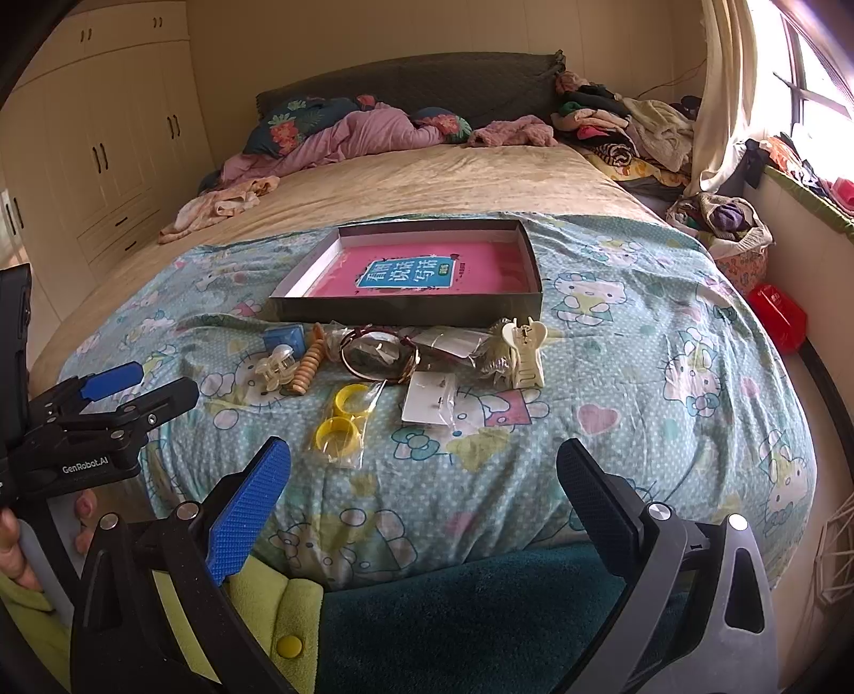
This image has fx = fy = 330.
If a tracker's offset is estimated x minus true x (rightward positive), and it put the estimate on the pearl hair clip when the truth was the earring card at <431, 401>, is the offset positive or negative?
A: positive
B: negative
B
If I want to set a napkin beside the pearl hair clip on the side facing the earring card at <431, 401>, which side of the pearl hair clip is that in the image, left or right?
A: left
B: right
B
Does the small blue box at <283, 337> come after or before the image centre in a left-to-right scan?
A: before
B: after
A
